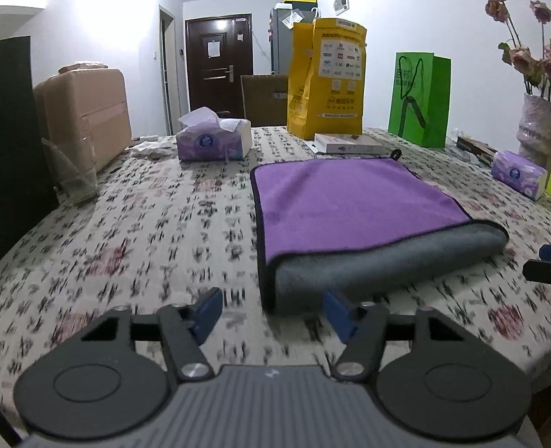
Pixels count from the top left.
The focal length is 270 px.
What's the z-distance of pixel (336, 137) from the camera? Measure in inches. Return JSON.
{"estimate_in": 22.1}

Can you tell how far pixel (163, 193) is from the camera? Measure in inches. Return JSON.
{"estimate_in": 14.7}

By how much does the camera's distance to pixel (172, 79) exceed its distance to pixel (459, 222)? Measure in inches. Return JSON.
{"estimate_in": 126.6}

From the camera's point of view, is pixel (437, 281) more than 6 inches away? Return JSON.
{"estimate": true}

